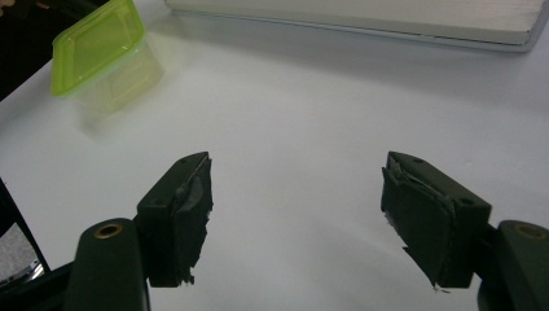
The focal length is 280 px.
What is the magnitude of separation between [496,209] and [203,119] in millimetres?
213

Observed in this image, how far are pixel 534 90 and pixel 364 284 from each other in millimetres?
150

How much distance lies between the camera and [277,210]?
0.180 m

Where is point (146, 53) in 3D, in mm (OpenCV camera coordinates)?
(-158, -126, 348)

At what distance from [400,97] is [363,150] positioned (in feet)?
0.157

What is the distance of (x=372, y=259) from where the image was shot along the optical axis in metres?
0.147

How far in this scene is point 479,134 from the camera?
161 millimetres

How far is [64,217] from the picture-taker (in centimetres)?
24.6

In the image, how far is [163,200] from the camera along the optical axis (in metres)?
0.070

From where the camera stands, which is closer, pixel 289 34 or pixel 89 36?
pixel 289 34

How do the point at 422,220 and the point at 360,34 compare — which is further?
the point at 360,34

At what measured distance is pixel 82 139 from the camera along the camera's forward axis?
0.300 metres

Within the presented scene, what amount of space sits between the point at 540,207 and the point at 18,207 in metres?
0.403

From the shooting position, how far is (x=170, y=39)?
0.346m

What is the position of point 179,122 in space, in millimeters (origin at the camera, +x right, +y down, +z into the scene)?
(-87, -30, 260)

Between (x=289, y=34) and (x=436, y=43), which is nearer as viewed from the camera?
(x=436, y=43)

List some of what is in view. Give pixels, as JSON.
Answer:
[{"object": "green container", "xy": [97, 49]}]

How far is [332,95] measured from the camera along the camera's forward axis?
21.4 centimetres
